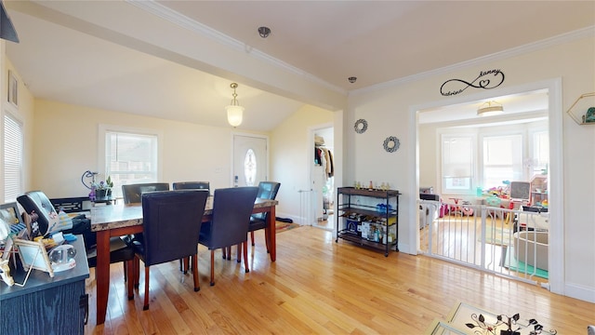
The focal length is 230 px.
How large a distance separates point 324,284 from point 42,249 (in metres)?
2.14

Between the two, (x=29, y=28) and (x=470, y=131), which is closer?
(x=29, y=28)

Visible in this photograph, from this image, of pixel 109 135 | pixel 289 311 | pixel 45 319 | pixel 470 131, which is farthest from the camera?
pixel 470 131

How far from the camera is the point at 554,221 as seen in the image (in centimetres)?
226

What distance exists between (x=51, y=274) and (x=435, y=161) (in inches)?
281

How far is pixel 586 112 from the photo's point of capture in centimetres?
211

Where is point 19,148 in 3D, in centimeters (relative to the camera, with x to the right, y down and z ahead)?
(-315, -22, 260)

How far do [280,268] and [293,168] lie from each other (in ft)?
8.83

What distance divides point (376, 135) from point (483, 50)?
1.53m

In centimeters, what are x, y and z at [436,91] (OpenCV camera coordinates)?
(182, -99, 300)

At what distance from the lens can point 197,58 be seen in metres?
2.08

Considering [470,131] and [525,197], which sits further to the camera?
[470,131]

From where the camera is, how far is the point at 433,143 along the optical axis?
6.24 meters

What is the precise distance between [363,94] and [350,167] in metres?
1.20

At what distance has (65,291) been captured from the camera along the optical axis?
98 centimetres

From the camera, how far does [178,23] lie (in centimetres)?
195

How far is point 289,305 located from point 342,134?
8.76 ft

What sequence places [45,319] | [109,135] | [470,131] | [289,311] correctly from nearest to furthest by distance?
[45,319]
[289,311]
[109,135]
[470,131]

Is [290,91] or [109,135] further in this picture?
[109,135]

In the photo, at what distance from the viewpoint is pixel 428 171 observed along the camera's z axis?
6312 mm

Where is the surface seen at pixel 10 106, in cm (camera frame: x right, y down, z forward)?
(-278, -59, 222)

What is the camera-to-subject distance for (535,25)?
2.04m

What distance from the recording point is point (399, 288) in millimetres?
2279
